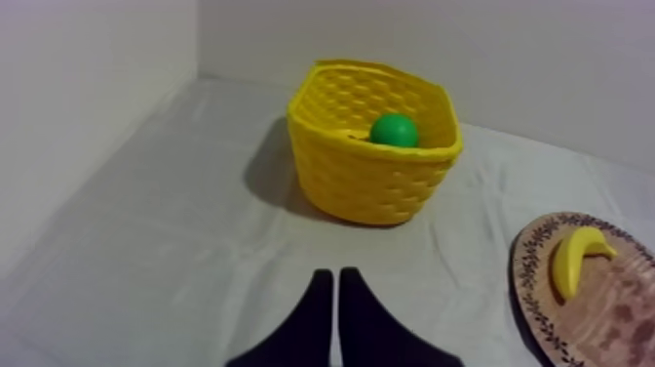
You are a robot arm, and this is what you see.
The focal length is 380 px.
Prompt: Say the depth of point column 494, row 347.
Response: 296 millimeters

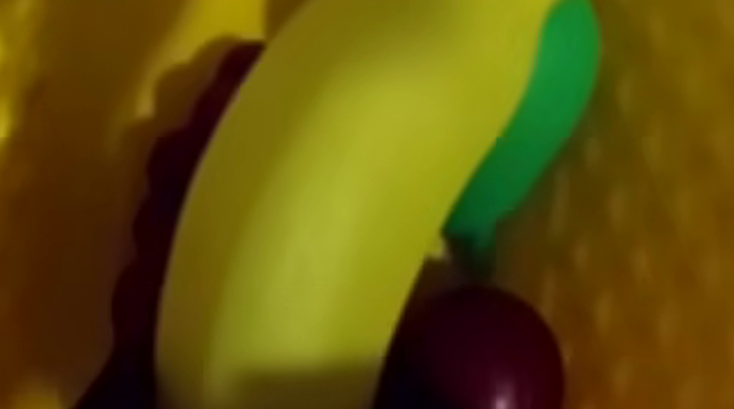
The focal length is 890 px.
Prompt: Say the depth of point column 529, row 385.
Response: 228 millimeters

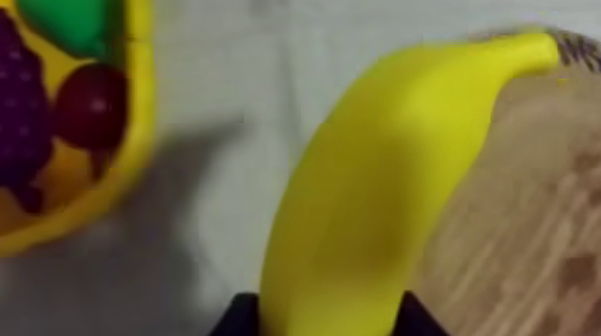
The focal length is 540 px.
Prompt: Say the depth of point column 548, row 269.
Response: 338 millimeters

